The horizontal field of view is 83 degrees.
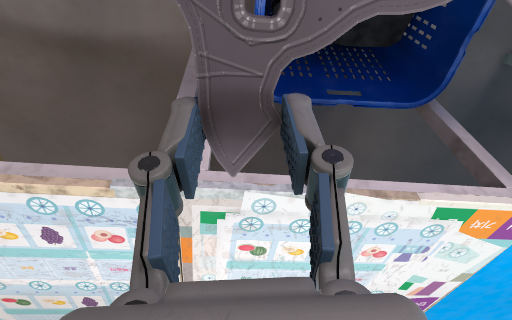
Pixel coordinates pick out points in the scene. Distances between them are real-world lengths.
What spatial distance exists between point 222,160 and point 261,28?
0.07 meters

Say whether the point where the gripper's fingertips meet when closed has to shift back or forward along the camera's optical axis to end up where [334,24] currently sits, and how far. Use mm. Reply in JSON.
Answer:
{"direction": "back", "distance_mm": 20}

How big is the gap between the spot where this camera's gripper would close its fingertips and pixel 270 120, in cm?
1.7

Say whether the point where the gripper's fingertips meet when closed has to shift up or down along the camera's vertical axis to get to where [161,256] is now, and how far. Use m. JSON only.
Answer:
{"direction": "down", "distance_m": 0.038}

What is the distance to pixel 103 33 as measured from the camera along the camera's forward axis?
0.98 m

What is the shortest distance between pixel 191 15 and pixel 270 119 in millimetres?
57

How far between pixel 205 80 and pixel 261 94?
2.6 cm

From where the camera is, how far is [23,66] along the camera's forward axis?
104.2 centimetres

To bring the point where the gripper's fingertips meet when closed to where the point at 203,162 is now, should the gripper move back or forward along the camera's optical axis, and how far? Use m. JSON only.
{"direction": "forward", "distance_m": 0.357}

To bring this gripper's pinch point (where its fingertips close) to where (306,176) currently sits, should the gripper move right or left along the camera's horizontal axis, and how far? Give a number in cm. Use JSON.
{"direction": "right", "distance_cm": 2.8}

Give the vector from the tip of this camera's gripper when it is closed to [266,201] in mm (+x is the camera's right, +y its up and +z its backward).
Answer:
(23, -77, -314)

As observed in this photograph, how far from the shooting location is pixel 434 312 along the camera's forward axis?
0.84 m

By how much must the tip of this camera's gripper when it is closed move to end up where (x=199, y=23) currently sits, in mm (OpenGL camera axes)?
(-16, 40, 23)

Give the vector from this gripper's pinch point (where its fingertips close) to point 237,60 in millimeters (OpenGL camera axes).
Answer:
(-2, 30, 13)

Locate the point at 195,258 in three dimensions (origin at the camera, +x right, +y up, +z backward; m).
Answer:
(-0.116, -0.188, -0.552)

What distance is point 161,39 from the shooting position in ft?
3.29

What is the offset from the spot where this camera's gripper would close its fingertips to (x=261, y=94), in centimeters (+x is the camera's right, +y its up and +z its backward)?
(0.9, 1.8, 0.2)

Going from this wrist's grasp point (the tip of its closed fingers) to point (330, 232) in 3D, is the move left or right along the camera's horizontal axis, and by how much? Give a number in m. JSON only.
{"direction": "right", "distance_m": 0.027}

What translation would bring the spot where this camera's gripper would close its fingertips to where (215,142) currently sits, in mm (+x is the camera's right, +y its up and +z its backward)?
(-14, -4, -10)

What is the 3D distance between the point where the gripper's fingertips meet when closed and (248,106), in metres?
0.01
